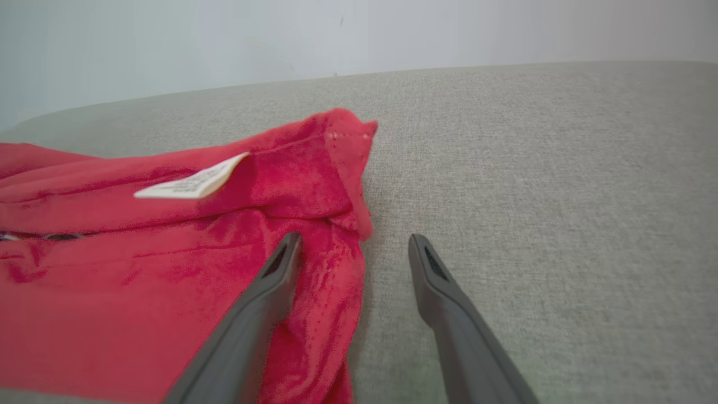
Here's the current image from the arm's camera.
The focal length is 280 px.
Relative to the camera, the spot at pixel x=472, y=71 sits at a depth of 252 mm.
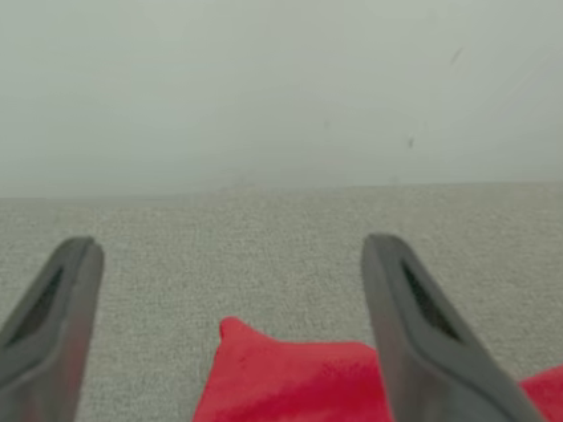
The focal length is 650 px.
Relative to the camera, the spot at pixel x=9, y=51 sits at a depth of 556 mm.
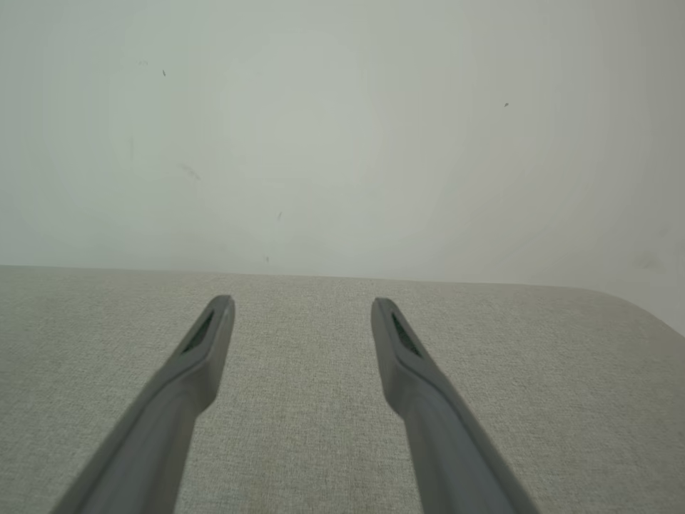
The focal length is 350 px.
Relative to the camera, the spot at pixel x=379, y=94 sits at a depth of 567 mm.
